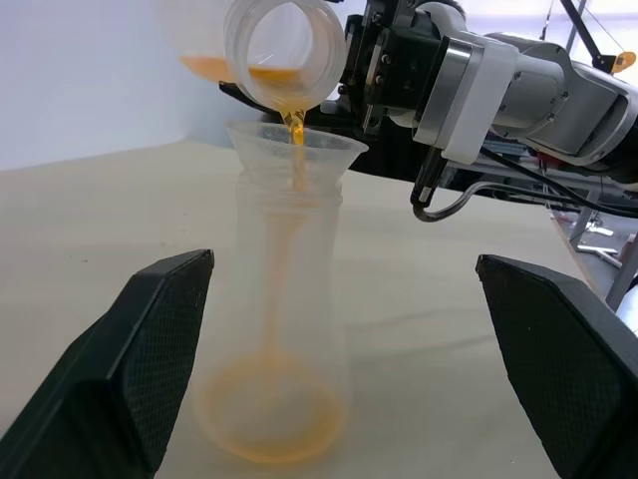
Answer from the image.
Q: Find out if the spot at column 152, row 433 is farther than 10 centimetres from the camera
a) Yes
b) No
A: b
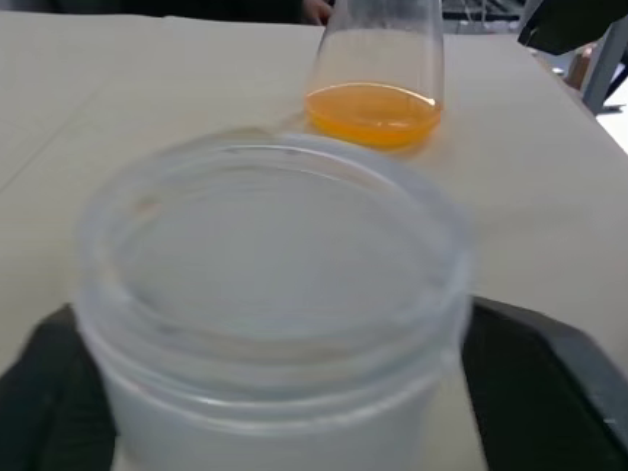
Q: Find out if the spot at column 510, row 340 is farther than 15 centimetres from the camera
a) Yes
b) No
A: b
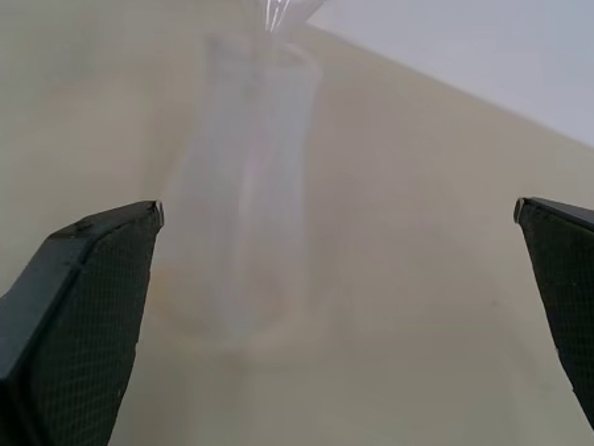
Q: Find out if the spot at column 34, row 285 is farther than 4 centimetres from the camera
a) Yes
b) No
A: a
